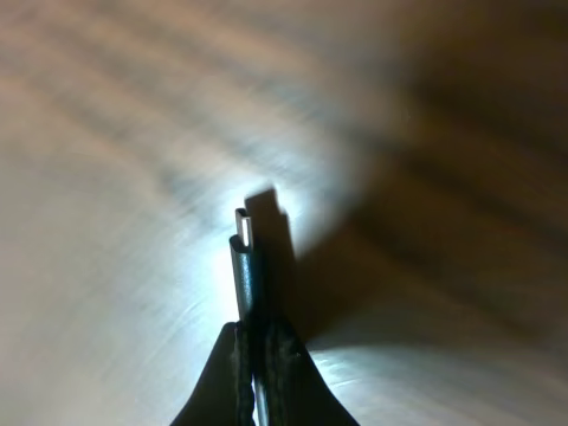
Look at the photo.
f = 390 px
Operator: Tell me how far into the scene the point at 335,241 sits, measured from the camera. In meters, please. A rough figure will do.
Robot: 0.08 meters.
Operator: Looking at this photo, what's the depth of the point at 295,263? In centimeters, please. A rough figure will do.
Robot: 9 centimeters.
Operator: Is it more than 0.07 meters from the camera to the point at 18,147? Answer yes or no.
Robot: Yes.
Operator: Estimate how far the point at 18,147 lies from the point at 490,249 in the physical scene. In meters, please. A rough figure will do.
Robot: 0.12 meters.
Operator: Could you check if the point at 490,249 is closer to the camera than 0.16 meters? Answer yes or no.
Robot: Yes.
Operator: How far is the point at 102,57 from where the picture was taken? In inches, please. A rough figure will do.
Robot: 3 inches.
